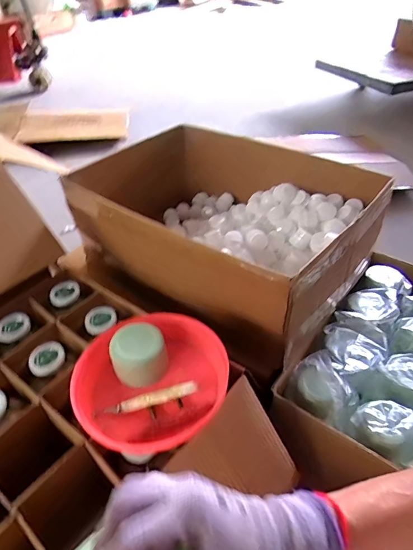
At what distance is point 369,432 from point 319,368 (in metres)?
0.137

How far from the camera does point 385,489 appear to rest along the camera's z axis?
1.028 ft

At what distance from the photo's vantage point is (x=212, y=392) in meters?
0.566

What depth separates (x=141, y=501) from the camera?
0.265m

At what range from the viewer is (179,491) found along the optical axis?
261 millimetres

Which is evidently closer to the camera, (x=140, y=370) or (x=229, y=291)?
(x=140, y=370)

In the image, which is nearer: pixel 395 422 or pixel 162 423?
pixel 162 423

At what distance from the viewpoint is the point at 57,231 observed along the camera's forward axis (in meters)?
1.570

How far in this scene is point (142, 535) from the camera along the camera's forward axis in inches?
9.39

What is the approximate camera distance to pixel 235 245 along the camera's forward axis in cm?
80.7

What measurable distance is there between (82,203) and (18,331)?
0.316 metres

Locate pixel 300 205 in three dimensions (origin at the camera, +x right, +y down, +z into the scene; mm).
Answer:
(222, -164, 923)

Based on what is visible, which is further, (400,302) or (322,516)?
(400,302)

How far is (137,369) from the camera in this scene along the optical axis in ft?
1.908

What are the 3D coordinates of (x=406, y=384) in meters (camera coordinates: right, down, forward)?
(0.392, 0.216, 0.764)

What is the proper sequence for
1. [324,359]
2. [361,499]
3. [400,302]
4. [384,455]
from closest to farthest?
[361,499] < [384,455] < [324,359] < [400,302]

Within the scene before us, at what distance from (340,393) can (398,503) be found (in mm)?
457

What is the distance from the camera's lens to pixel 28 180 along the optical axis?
1465 mm

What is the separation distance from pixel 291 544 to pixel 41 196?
1.498 meters

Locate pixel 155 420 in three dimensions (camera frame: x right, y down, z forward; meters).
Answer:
(-0.072, 0.205, 0.547)

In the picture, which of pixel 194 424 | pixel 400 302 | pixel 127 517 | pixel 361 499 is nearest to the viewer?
pixel 127 517

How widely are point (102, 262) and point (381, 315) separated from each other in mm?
689

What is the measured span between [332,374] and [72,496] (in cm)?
55.0
